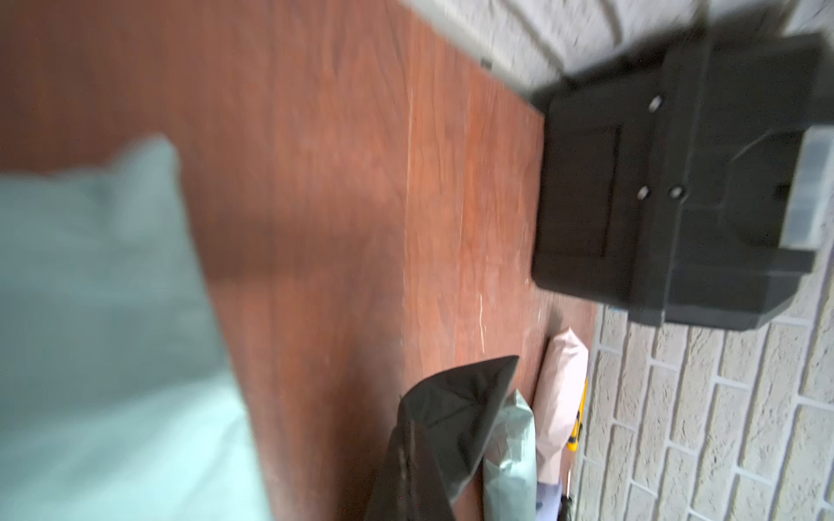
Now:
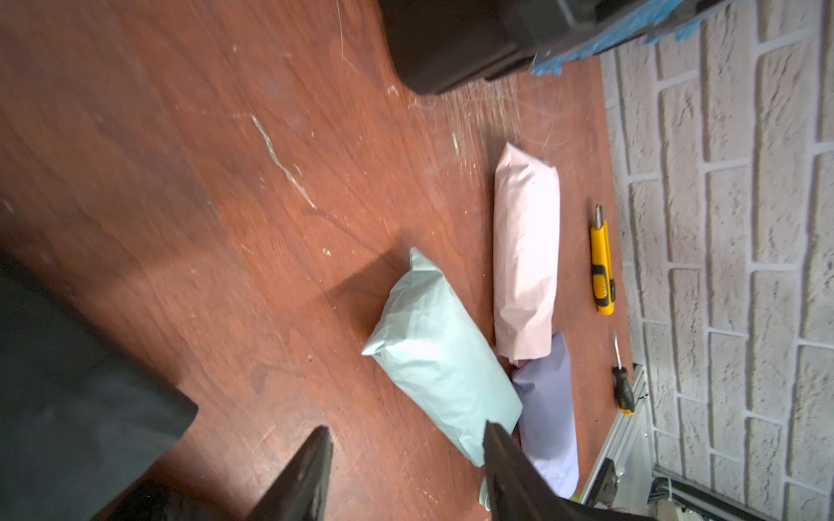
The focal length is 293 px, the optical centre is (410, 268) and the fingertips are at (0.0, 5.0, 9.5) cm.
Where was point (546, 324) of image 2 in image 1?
[558, 459]
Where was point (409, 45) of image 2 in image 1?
[554, 271]
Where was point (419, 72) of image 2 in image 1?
[547, 280]
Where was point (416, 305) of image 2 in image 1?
[522, 436]
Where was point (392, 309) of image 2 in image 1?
[508, 434]
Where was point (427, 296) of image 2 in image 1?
[527, 430]
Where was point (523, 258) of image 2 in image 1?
[559, 407]
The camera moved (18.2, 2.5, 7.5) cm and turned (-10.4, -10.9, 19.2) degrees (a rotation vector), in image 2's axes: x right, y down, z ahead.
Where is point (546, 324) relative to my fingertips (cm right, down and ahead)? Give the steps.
In image 1: (558, 459)
Lens distortion: small
Corrected for the turn = (558, 459) rotated by (10.4, 10.9, -19.2) degrees = (670, 343)
Shift in x = 670 − 546 = 124 px
Pixels from centre = 670 − 410 = 260 px
Depth = (focal length × move right − pixels from centre × move ahead) / shift = (293 × 18.2 − 260 × 7.5) / 124 = (5332.6 − 1950) / 124 = 3382.6 / 124 = 27.3 cm
Right of the camera ≈ 12.7 cm
Down from the camera ≈ 4.9 cm
From the fingertips = (right, down, depth) − fingertips = (12.7, 4.9, 27.3) − (0.0, 5.0, 9.5) = (12.7, -0.1, 17.8) cm
Between the fingers? no
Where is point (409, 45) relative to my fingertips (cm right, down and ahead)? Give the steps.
In image 1: (554, 271)
Lens distortion: small
Corrected for the turn = (554, 271) rotated by (10.4, 10.9, -19.2) degrees = (619, 149)
Shift in x = 619 − 409 = 210 px
Pixels from centre = 619 − 410 = 209 px
Depth = (focal length × move right − pixels from centre × move ahead) / shift = (293 × 18.2 − 209 × 7.5) / 210 = (5332.6 − 1567.5) / 210 = 3765.1 / 210 = 17.9 cm
Right of the camera ≈ -0.1 cm
Down from the camera ≈ -12.8 cm
From the fingertips = (right, down, depth) − fingertips = (-0.1, -12.8, 17.9) − (0.0, 5.0, 9.5) = (-0.1, -17.8, 8.4) cm
Between the fingers? no
